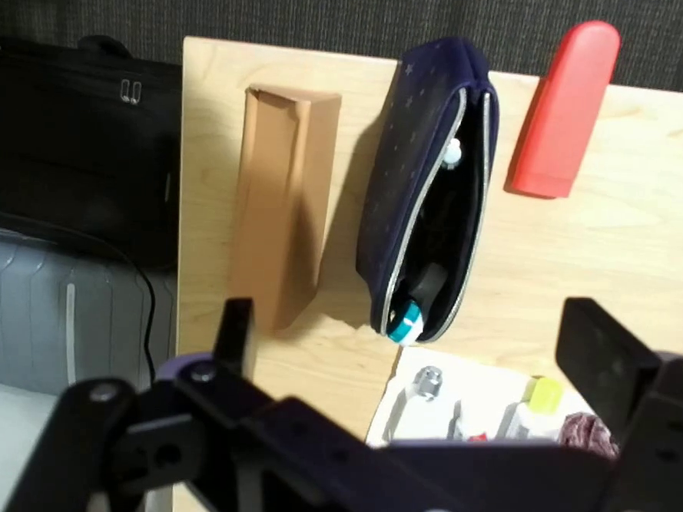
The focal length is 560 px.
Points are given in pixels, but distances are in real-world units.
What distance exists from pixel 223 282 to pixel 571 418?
12.46 inches

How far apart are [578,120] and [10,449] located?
119.2 centimetres

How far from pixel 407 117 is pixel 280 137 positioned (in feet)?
0.270

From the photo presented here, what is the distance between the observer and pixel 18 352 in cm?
111.5

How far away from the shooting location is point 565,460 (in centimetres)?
9.6

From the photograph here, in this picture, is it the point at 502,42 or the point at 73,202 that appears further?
the point at 502,42

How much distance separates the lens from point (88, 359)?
43.57 inches

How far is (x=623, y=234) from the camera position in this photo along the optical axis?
0.443 m

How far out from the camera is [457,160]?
1.018 feet

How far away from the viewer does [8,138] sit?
95.4cm

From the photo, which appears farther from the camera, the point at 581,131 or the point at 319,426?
the point at 581,131

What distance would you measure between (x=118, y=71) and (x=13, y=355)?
0.630m

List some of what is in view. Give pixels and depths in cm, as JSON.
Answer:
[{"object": "pouch", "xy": [394, 186], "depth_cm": 34.1}]

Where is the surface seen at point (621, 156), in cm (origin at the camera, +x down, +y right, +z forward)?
(-7.1, 20.0, 42.1)

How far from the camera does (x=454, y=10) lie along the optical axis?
1.091m

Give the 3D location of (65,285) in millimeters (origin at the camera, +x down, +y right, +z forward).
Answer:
(56, -533, 1055)

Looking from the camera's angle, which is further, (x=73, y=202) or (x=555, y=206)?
(x=73, y=202)

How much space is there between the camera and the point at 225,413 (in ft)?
0.327
